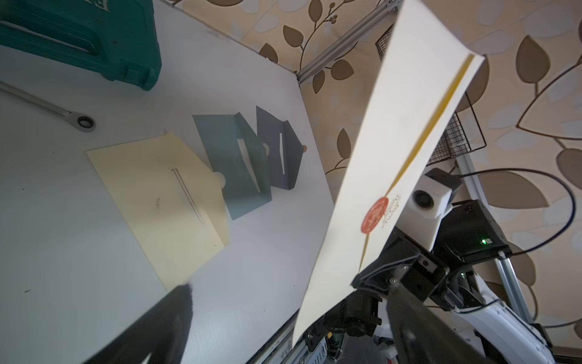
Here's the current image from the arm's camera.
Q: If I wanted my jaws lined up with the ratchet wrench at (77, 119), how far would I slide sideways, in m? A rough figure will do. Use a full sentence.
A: The left/right gap between the gripper fingers and the ratchet wrench at (77, 119) measures 0.28m to the left.
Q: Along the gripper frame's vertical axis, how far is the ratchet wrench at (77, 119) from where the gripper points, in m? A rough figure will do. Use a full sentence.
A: The TCP, moving up or down in gripper coordinates to center on the ratchet wrench at (77, 119), needs to go 0.04m up.
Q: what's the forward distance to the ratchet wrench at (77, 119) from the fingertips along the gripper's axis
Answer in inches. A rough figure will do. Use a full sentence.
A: To be level with the ratchet wrench at (77, 119), the gripper must still advance 8in.
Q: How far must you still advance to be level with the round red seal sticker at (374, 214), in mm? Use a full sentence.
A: The axial distance from the jaws to the round red seal sticker at (374, 214) is 60mm.
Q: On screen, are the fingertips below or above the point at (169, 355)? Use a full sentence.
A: In the photo, the fingertips are above the point at (169, 355).
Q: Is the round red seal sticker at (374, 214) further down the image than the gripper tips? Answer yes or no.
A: No.
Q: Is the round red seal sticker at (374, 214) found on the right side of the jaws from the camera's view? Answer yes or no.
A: Yes.
